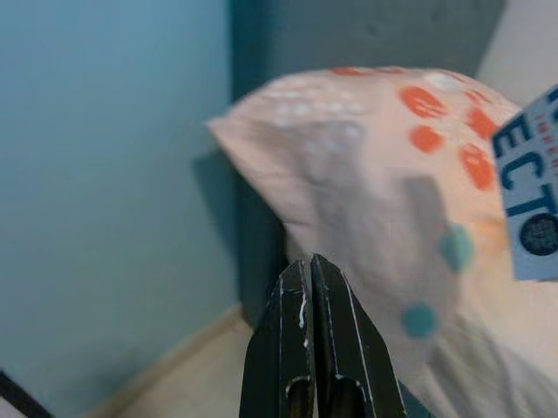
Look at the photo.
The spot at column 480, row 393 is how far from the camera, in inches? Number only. 17.2
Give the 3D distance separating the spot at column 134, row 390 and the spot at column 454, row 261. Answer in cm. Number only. 74.0
